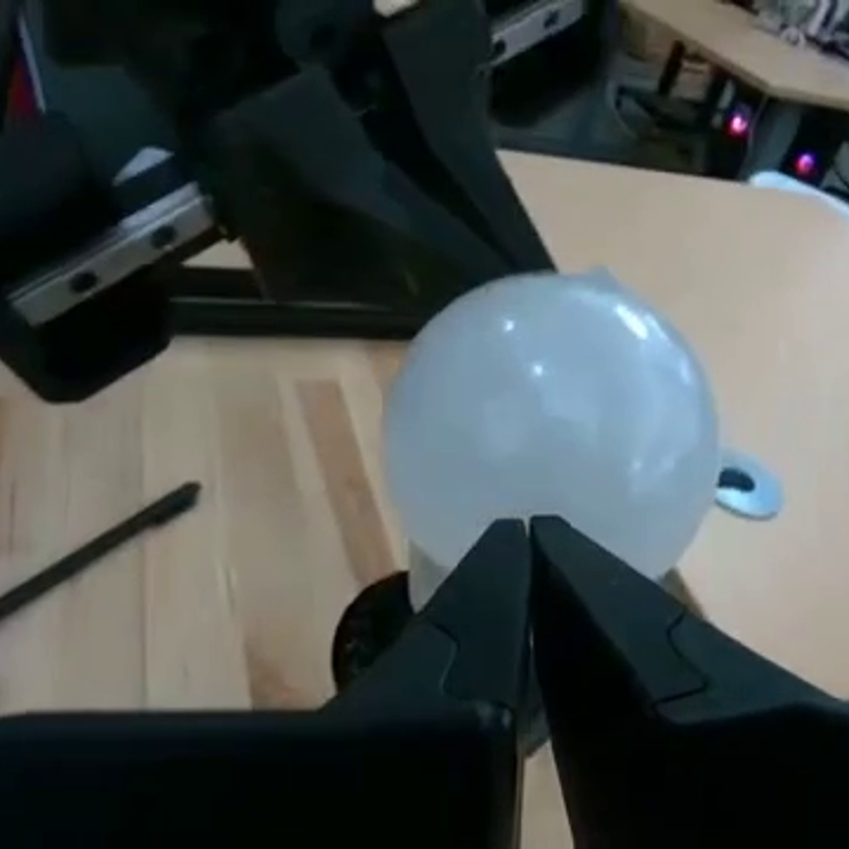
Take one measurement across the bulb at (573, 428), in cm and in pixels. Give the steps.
True size ≈ 5.8 cm
Endpoints: (385, 451), (713, 412)
Size in the image = √((713 − 385)² + (451 − 412)²) = 330 px
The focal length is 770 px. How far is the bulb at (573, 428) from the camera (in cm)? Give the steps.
Distance from the camera = focal length × true size ÷ size in the image = 770 × 5.8 ÷ 330 = 13.5 cm
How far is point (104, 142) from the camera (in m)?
0.167
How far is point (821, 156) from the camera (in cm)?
289.9
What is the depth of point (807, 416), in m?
0.693
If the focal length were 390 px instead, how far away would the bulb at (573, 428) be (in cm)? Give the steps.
Distance from the camera = focal length × true size ÷ size in the image = 390 × 5.8 ÷ 330 = 6.9 cm
